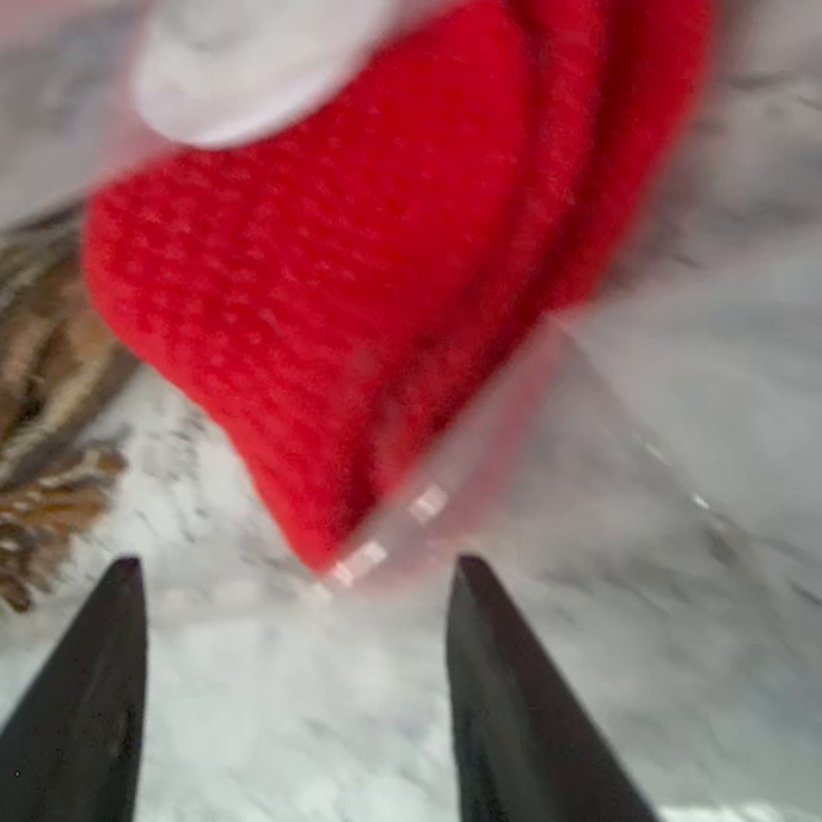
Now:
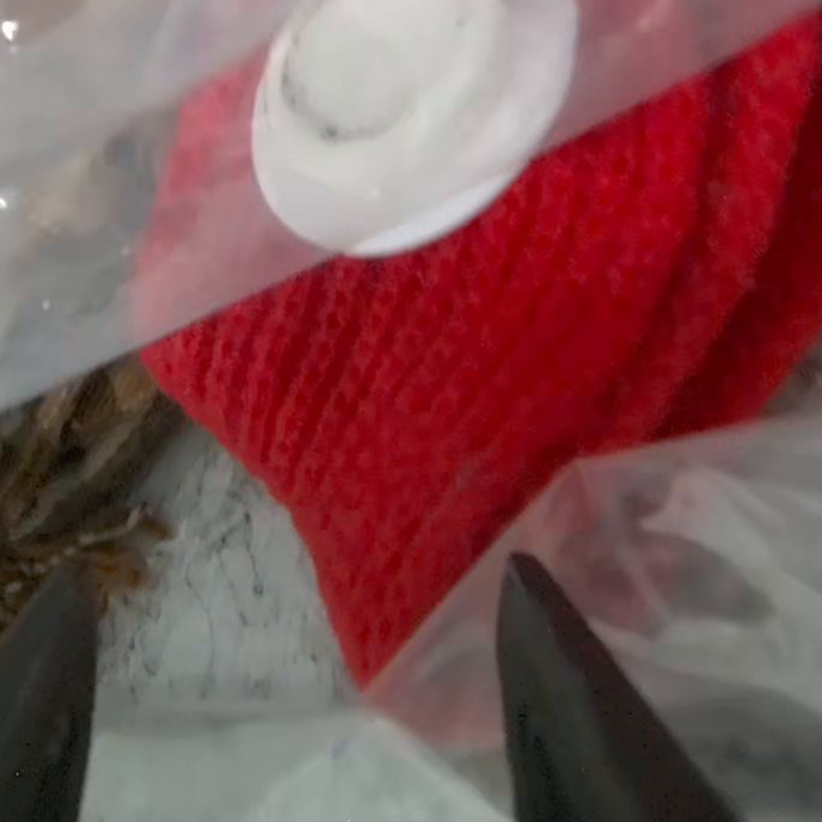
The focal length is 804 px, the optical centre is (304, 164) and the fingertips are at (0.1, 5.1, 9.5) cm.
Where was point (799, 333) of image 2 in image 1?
[611, 247]
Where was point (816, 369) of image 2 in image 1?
[629, 276]
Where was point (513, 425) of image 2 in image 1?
[394, 320]
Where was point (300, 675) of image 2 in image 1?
[239, 579]
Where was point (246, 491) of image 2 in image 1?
[188, 428]
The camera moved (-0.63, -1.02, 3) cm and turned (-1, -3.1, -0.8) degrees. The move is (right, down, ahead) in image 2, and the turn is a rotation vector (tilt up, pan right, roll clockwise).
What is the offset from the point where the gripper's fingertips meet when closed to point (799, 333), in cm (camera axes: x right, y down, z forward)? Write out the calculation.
Same point in image 1: (611, 247)
Lens distortion: small
Without the rotation = (611, 247) rotated by (1, 3.1, 0.8) degrees = (660, 239)
Parallax in x = 660 − 799 = -139 px
Pixels from centre = 660 − 304 = 356 px
Depth = (focal length × move right − pixels from centre × move ahead) / parallax = (804 × (-0.63) − 356 × 3) / (-139) = (-506.52 − 1068) / (-139) = -1574.52 / (-139) = 11.3 cm
Right of the camera ≈ 6.9 cm
Down from the camera ≈ 2.2 cm
Offset = (right, down, depth) − fingertips = (6.9, 2.2, 11.3) − (0.1, 5.1, 9.5) = (6.8, -2.9, 1.8) cm
Between the fingers? no
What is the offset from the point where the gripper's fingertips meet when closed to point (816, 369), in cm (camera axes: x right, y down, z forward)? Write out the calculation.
Same point in image 1: (629, 276)
Lens distortion: small
Without the rotation = (629, 276) rotated by (1, 3.1, 0.8) degrees = (678, 269)
Parallax in x = 678 − 816 = -138 px
Pixels from centre = 678 − 304 = 374 px
Depth = (focal length × move right − pixels from centre × move ahead) / parallax = (804 × (-0.63) − 374 × 3) / (-138) = (-506.52 − 1122) / (-138) = -1628.52 / (-138) = 11.8 cm
Right of the camera ≈ 7.5 cm
Down from the camera ≈ 2.8 cm
Offset = (right, down, depth) − fingertips = (7.5, 2.8, 11.8) − (0.1, 5.1, 9.5) = (7.4, -2.3, 2.3) cm
Between the fingers? no
